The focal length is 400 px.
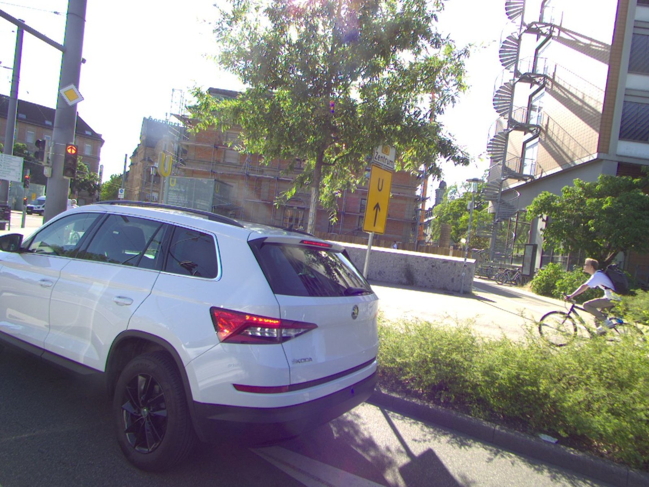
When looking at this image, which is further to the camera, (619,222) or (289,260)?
(619,222)

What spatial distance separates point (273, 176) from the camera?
3295 cm

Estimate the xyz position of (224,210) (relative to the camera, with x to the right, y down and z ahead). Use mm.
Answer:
(-6696, -2130, 27275)

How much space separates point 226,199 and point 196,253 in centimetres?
2567

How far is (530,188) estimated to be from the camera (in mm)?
30465

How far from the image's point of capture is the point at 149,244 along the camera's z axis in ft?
9.39

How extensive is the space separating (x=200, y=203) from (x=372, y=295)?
80.4 ft

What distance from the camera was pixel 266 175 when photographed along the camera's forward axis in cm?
3305

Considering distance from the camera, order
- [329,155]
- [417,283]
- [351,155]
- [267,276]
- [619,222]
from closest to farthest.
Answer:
1. [267,276]
2. [351,155]
3. [329,155]
4. [417,283]
5. [619,222]

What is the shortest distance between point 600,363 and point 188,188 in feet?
83.6

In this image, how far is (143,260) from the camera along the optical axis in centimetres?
294

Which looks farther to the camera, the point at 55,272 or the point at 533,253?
the point at 533,253

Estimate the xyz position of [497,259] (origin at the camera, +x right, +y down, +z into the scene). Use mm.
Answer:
(12896, 1146, 29312)

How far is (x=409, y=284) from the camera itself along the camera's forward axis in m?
15.8

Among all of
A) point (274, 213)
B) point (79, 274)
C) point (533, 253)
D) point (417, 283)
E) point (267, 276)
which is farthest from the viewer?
point (274, 213)

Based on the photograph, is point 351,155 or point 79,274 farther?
point 351,155

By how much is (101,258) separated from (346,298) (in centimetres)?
193

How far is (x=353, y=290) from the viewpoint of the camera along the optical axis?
2.72 meters

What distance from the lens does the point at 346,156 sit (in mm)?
5510

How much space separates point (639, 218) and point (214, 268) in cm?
2124

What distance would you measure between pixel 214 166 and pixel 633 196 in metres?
29.5

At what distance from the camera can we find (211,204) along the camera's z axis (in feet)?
84.9

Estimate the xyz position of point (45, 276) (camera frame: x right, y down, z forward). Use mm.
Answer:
(-2259, 260, 3331)
